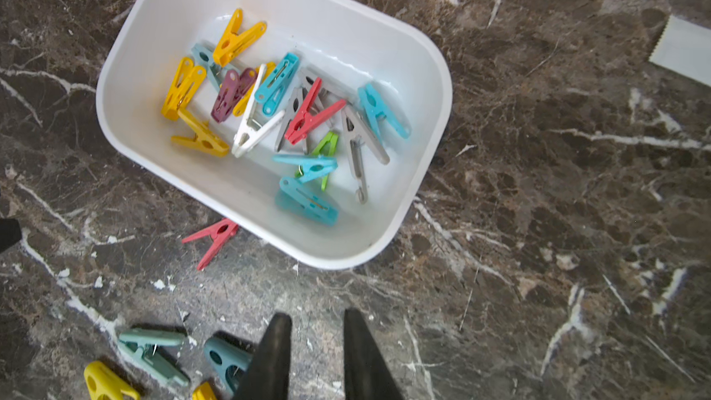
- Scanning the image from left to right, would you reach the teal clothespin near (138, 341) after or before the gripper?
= before
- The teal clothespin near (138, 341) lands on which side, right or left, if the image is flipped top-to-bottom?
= left
